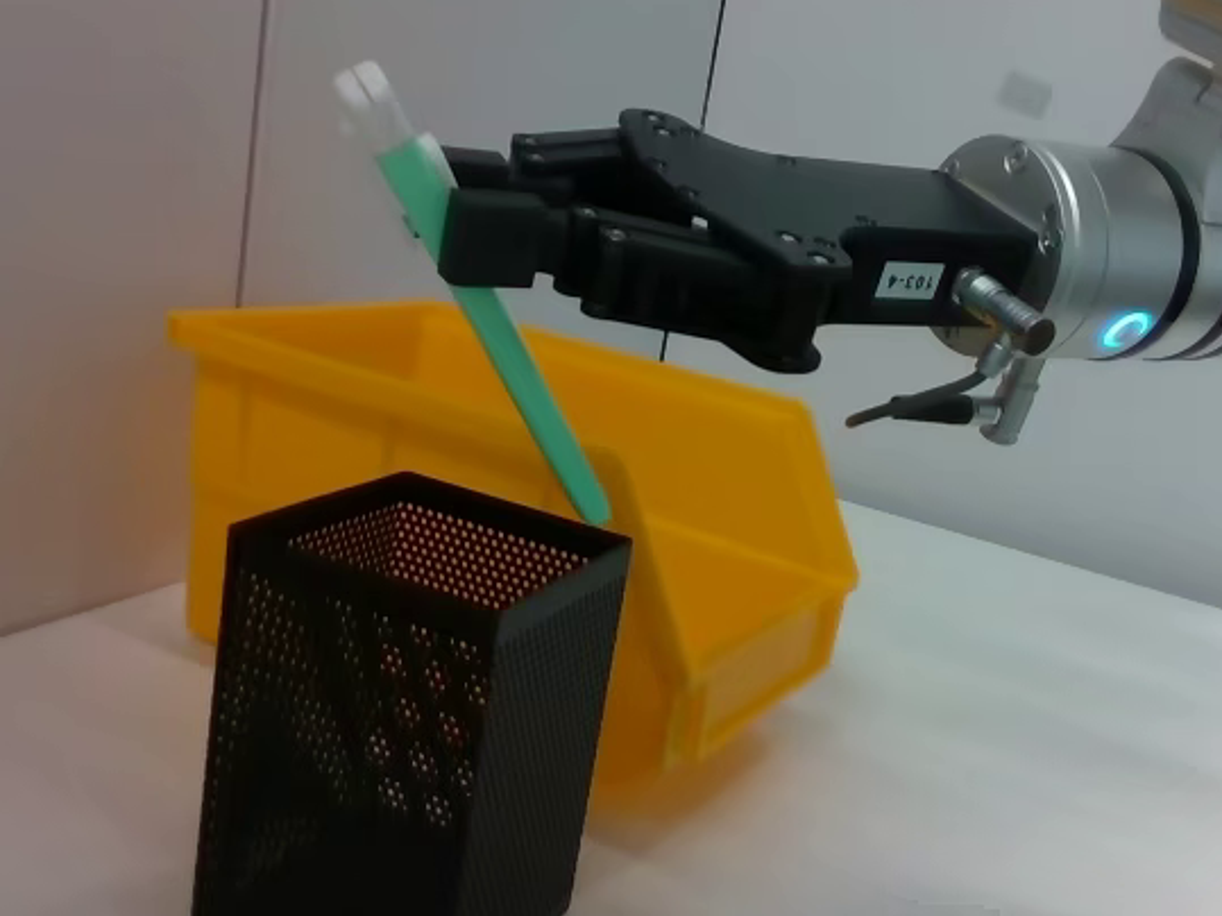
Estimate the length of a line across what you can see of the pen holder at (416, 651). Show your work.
Physical size ≈ 9.4 cm
Edges: (211, 717), (592, 756)
Apparent size = √((592 − 211)² + (756 − 717)²) = 383 px
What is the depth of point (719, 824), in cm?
44.4
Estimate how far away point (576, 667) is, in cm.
33.8
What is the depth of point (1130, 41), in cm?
79.0
